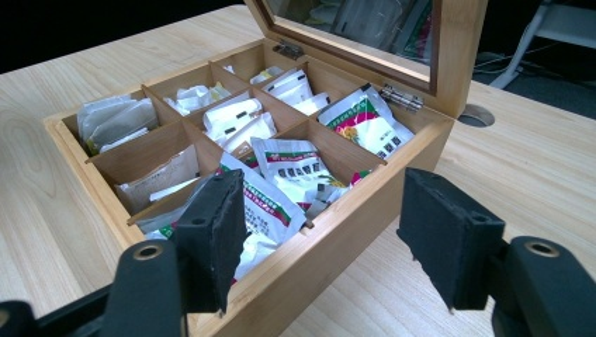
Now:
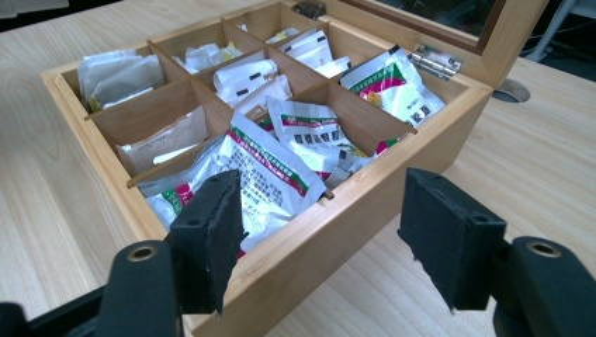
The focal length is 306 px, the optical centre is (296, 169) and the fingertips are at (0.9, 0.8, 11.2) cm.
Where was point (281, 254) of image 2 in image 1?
[270, 279]
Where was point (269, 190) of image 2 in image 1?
[256, 221]
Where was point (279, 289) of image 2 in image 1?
[268, 313]
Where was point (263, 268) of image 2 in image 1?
[253, 293]
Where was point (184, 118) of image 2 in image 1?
[177, 156]
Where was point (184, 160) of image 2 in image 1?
[179, 198]
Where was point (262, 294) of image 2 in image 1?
[252, 318]
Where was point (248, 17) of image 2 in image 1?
[233, 58]
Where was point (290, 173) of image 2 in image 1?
[274, 206]
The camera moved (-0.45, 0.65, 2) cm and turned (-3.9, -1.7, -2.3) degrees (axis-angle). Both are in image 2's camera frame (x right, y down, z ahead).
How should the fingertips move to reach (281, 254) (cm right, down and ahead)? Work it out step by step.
In image 1: (270, 279)
Lens distortion: small
Corrected for the turn = (270, 279) rotated by (3.9, 1.7, 2.3) degrees = (276, 255)
Shift in x = 276 - 281 = -5 px, too small to triangulate
Depth ~ 12.7 cm
Right of the camera = (x - centre x) * depth / focal length = (281 - 296) * 12.7 / 306 = -0.6 cm
Down from the camera = (y - centre y) * depth / focal length = (254 - 169) * 12.7 / 306 = 3.5 cm
Offset = (right, down, depth) - fingertips = (-0.6, 3.5, 12.7) - (0.9, 0.8, 11.2) = (-1.5, 2.7, 1.5) cm
Between the fingers? no
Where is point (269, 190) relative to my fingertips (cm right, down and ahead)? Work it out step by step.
In image 1: (256, 221)
Lens distortion: small
Corrected for the turn = (256, 221) rotated by (3.9, 1.7, 2.3) degrees = (264, 198)
Shift in y = 198 - 190 = 8 px, too small to triangulate
Depth ~ 16.3 cm
Right of the camera = (x - centre x) * depth / focal length = (269 - 296) * 16.3 / 306 = -1.4 cm
Down from the camera = (y - centre y) * depth / focal length = (190 - 169) * 16.3 / 306 = 1.1 cm
Offset = (right, down, depth) - fingertips = (-1.4, 1.1, 16.3) - (0.9, 0.8, 11.2) = (-2.3, 0.3, 5.1) cm
Between the fingers? no
